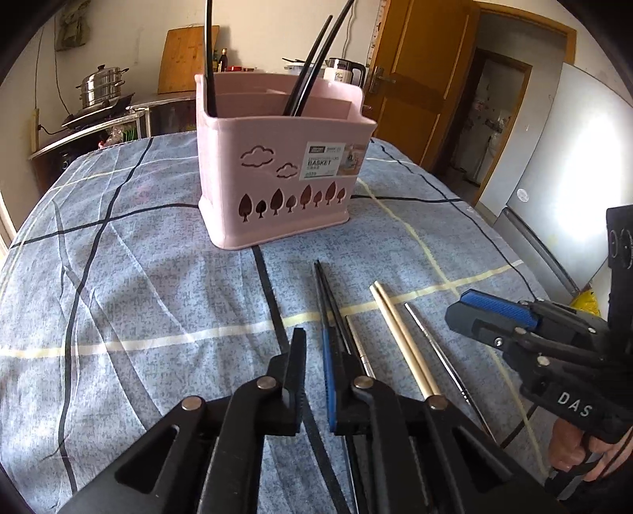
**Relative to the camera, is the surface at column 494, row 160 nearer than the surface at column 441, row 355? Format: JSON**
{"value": false}

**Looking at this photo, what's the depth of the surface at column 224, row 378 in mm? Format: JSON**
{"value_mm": 123}

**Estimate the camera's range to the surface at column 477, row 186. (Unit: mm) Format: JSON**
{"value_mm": 3050}

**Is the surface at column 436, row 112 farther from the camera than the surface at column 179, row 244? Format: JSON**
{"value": true}

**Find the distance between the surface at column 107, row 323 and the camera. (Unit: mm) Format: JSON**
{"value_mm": 123}

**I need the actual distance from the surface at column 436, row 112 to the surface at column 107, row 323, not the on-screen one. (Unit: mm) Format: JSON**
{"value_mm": 1926}

